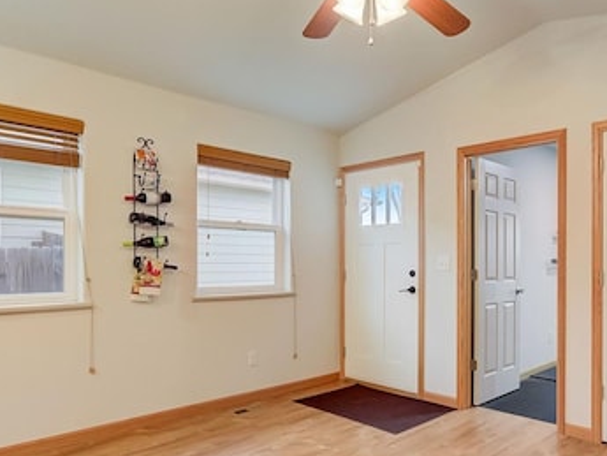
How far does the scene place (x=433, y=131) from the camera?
157 inches

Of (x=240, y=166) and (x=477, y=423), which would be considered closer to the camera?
(x=477, y=423)

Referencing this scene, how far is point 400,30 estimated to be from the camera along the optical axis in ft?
10.6

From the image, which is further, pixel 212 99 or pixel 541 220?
pixel 541 220

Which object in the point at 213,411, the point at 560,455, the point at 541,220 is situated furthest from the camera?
the point at 541,220

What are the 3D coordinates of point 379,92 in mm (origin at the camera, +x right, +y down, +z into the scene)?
(638, -1082, 4050)

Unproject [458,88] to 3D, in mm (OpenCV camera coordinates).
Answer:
(1228, -1082, 3825)

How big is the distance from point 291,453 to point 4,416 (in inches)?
65.3

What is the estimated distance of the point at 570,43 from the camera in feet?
10.2

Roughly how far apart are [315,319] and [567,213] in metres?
2.41

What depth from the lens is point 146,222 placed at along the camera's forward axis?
3.68 metres

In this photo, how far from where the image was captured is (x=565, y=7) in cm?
296

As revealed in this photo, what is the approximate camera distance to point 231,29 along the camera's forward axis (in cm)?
320

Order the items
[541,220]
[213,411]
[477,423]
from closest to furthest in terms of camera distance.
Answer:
[477,423]
[213,411]
[541,220]

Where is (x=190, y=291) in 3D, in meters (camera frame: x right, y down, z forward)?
(-0.80, 0.49, 3.88)

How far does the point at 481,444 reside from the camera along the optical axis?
2.90 meters

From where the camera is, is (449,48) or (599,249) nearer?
(599,249)

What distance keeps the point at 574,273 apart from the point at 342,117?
240cm

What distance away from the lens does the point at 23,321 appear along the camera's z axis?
325 cm

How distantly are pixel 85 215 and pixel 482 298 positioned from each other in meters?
2.90

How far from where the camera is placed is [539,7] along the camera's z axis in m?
3.02

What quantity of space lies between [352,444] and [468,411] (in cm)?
110

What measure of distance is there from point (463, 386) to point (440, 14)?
2.70 m
